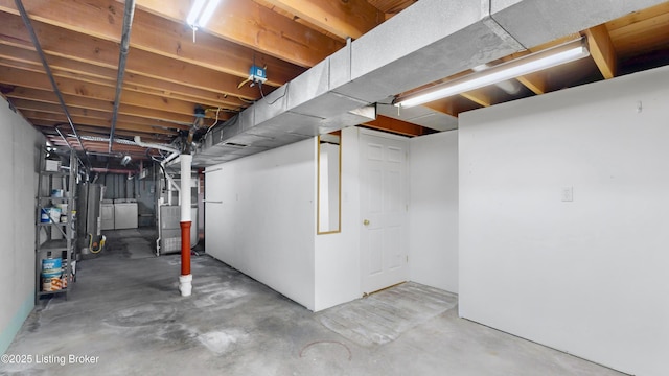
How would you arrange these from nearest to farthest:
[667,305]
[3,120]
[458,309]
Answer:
[667,305] < [3,120] < [458,309]

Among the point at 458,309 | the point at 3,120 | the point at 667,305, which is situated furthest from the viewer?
the point at 458,309

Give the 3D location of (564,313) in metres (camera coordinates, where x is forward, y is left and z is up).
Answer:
(2.62, -2.05, -1.12)

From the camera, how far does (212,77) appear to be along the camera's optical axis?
2652mm

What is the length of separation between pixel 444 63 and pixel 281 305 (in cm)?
334

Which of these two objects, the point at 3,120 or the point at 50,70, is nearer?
the point at 50,70

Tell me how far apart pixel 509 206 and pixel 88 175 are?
10348 millimetres

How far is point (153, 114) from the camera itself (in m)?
3.50

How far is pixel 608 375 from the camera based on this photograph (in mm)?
2297

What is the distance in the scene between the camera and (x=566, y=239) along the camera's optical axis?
8.61 ft

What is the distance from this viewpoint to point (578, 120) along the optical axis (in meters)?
2.58

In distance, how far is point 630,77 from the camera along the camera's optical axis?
2.33 metres

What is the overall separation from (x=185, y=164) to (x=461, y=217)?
3.91m

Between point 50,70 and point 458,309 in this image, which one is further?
point 458,309

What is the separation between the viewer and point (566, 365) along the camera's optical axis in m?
2.44

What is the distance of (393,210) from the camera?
178 inches

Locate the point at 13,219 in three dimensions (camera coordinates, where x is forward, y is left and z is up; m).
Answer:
(2.89, 3.15, -0.31)

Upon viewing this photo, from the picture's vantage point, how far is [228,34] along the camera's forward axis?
1.78 meters

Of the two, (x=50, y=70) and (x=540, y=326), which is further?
(x=540, y=326)

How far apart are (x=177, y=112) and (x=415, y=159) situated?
11.1 feet

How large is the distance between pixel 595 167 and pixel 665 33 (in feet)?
3.32

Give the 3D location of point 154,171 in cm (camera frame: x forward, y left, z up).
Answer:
(999, 612, 55)

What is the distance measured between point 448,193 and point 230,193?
402 centimetres
